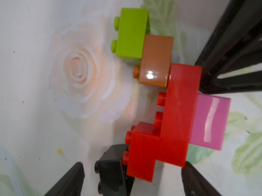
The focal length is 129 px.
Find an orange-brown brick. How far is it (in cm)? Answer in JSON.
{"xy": [154, 62], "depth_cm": 9.1}
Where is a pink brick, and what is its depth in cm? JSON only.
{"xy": [209, 121], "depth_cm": 8.8}
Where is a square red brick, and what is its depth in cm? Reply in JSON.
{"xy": [143, 154], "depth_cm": 9.6}
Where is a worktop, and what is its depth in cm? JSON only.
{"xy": [23, 86], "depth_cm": 15.2}
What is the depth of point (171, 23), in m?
0.12
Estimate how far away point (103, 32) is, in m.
0.13
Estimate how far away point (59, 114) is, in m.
0.14
